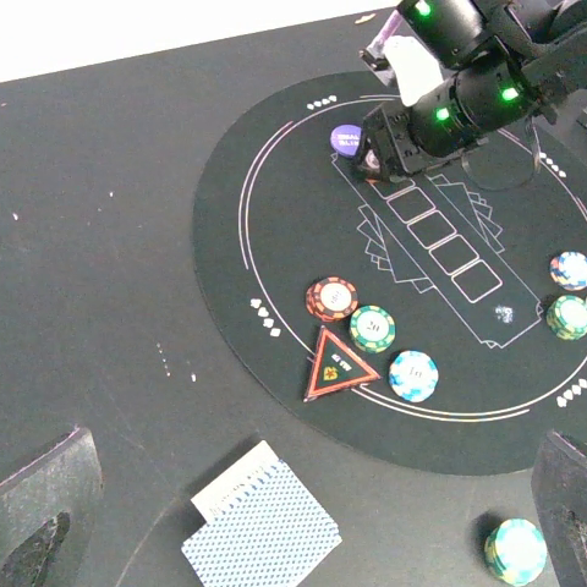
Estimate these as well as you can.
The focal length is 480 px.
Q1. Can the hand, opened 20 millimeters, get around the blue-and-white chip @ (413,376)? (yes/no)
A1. no

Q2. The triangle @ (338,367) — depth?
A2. 404 millimeters

